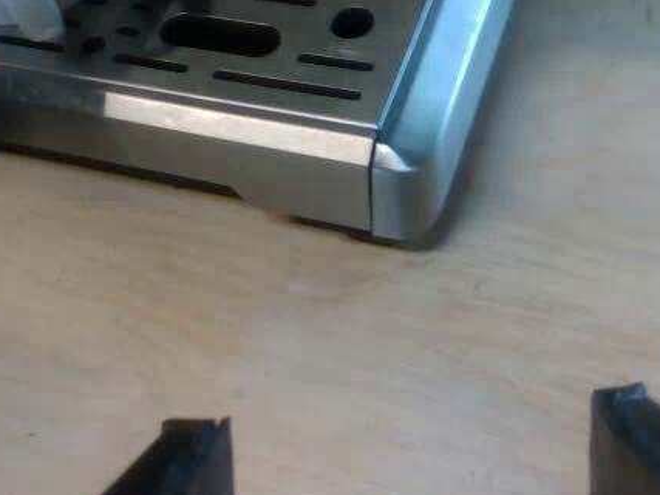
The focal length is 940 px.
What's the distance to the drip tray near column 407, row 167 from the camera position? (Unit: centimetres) 37.1 cm.
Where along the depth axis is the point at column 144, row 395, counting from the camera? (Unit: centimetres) 39.3 cm.
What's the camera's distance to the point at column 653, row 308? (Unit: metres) 0.374 m.
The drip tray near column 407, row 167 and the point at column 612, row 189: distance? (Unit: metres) 0.101 m.
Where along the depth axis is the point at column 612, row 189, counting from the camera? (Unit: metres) 0.409 m.
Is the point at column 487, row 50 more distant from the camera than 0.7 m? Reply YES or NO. NO.
